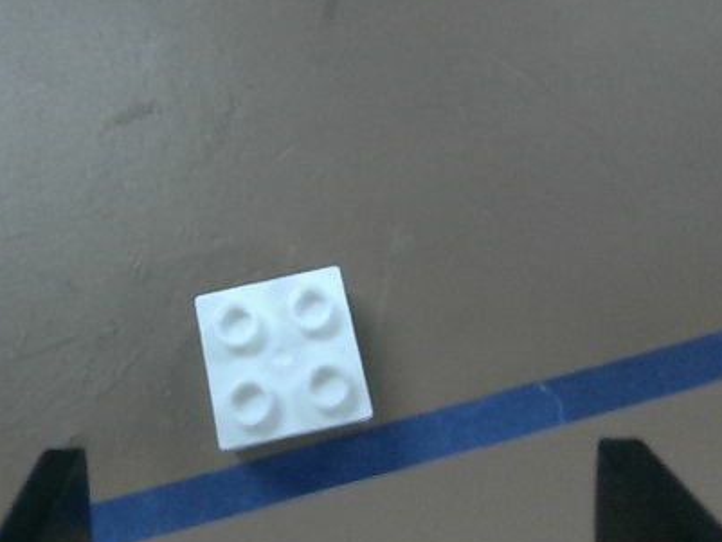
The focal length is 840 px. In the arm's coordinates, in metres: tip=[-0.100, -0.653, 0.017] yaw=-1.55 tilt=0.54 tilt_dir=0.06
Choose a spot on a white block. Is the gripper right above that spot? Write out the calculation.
White block: at (278, 339)
Where the gripper would land: (335, 471)
Error right in the picture: about -0.010 m
Error up in the picture: about 0.025 m
Picture right, in the arm's axes = (cos(yaw), sin(yaw)) = (cos(-1.55), sin(-1.55)) = (0.021, -1.000)
Picture up, in the arm's axes = (-sin(yaw), cos(yaw)) = (1.000, 0.021)
Move = error right * picture right + error up * picture up = -0.010 * (0.021, -1.000) + 0.025 * (1.000, 0.021) = (0.025, 0.011) m
Goal = tip + move = (-0.100, -0.653) + (0.025, 0.011) = (-0.075, -0.642) m
Distance to move = sqrt(0.025^2 + 0.011^2) = 0.027 m
Lined up (within 0.02 m)? 0.027 >= 0.02, so no
